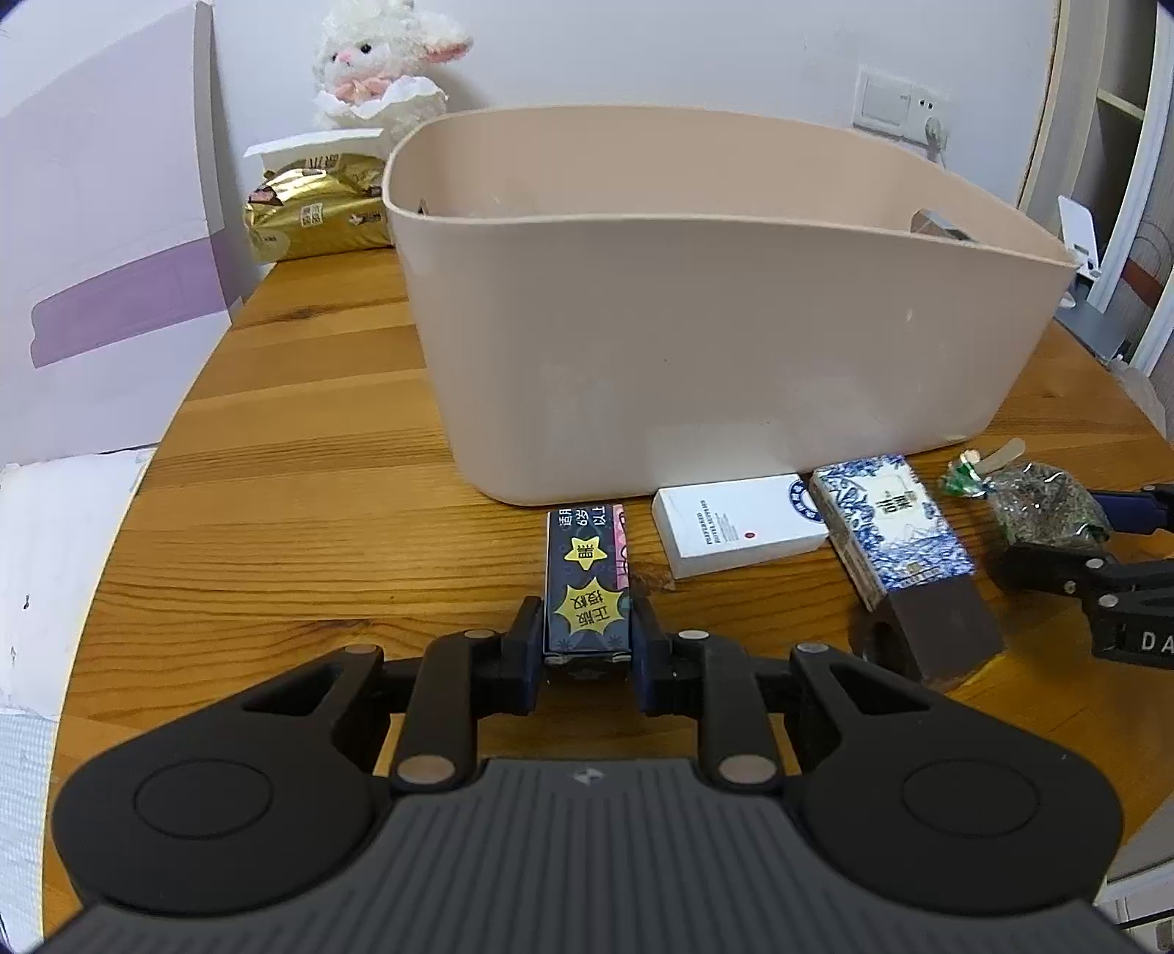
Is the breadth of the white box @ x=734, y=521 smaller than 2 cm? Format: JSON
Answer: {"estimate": false}
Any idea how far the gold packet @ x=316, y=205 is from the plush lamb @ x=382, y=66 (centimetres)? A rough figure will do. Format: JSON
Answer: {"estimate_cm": 16}
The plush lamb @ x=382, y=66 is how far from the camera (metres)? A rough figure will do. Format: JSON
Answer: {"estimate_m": 0.37}
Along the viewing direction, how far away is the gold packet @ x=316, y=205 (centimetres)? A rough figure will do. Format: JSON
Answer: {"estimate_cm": 36}
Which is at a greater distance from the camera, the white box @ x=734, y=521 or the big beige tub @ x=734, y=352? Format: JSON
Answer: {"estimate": "white box"}
